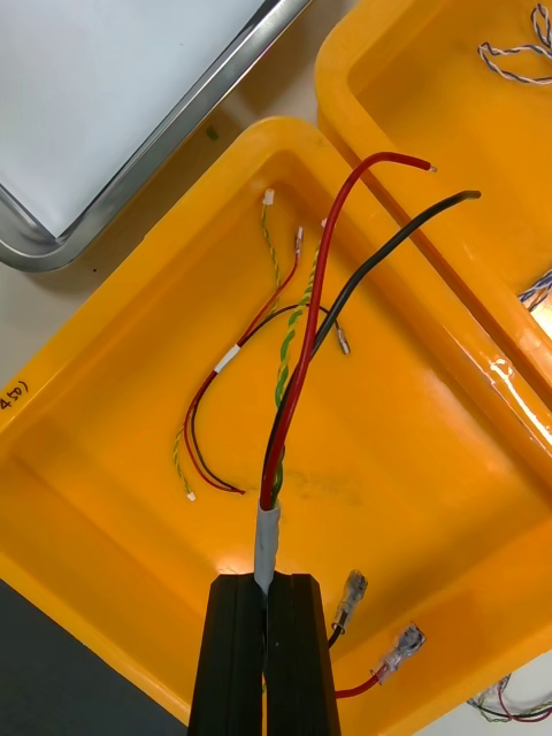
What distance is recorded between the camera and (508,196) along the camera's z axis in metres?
0.27

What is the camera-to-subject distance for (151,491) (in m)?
0.33

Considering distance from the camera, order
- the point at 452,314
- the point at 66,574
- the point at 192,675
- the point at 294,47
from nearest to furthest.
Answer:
1. the point at 452,314
2. the point at 294,47
3. the point at 66,574
4. the point at 192,675

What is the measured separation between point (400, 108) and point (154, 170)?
0.475ft

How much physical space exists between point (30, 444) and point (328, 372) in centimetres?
21.7

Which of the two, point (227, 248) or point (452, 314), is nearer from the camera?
point (452, 314)

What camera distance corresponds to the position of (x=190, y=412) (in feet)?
1.02

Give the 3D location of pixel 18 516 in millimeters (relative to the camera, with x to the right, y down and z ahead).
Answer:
(-162, 98, 295)

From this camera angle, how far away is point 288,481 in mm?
324

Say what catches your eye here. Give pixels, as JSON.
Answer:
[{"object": "cable", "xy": [303, 355]}]

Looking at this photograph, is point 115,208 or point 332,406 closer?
point 115,208

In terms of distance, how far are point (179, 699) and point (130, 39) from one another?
0.41 m

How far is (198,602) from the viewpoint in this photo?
0.36 metres

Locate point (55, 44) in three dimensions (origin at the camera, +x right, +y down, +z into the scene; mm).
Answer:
(-118, -182, 253)

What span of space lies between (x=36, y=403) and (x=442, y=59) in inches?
11.72

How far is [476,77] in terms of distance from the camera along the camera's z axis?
0.832 feet

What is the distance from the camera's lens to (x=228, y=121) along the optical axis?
0.27 meters

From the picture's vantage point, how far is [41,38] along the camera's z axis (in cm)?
25.2
